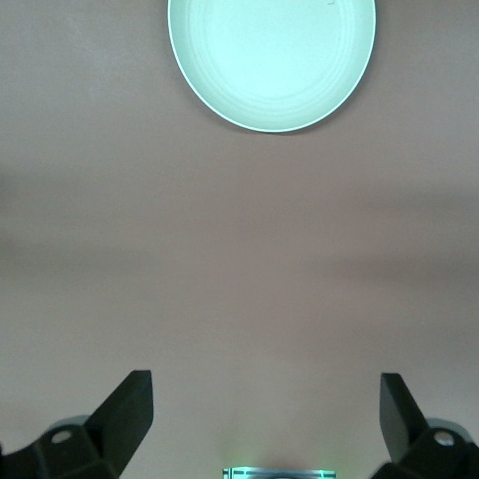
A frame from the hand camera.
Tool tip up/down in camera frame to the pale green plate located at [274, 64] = up
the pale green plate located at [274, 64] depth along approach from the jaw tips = 31.3 centimetres
